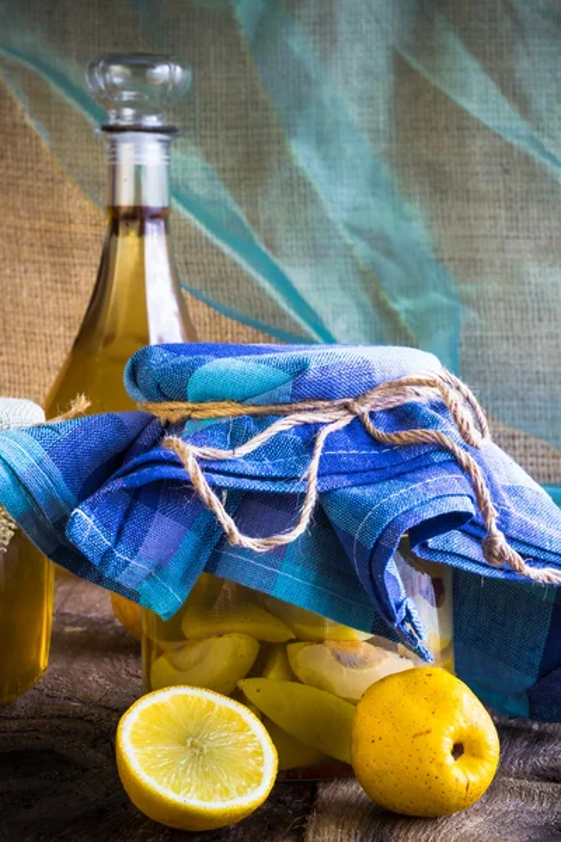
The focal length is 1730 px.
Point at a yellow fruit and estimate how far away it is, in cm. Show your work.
Location: (194, 758)
Edges: (117, 733), (272, 783)
Span in the image = √((272 − 117)² + (783 − 733)²) = 163 px
Physical span ≈ 5.8 cm
Depth = focal length × physical span / span in the image = 1730 × 5.8 / 163 = 61.6 cm
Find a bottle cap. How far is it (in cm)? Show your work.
Location: (136, 87)
Edges: (87, 84), (187, 87)
Span in the image = √((187 − 87)² + (87 − 84)²) = 100 px
Physical span ≈ 4.9 cm
Depth = focal length × physical span / span in the image = 1730 × 4.9 / 100 = 84.8 cm
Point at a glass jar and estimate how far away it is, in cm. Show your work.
Location: (291, 658)
Edges: (145, 667), (450, 653)
Span in the image = √((450 − 145)² + (667 − 653)²) = 305 px
Physical span ≈ 11.5 cm
Depth = focal length × physical span / span in the image = 1730 × 11.5 / 305 = 65.2 cm
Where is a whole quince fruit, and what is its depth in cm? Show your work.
Location: (424, 743)
Edges: (372, 685), (474, 800)
Span in the image = √((474 − 372)² + (800 − 685)²) = 154 px
Physical span ≈ 5.5 cm
Depth = focal length × physical span / span in the image = 1730 × 5.5 / 154 = 61.8 cm
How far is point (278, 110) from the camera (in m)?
1.042
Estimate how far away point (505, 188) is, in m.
1.041
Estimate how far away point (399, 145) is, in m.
1.041
